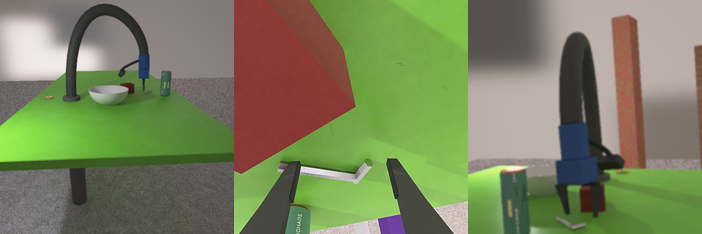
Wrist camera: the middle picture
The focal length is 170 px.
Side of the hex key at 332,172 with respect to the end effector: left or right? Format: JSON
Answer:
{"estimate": "left"}
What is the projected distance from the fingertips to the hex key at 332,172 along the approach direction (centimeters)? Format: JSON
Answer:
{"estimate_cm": 0.9}
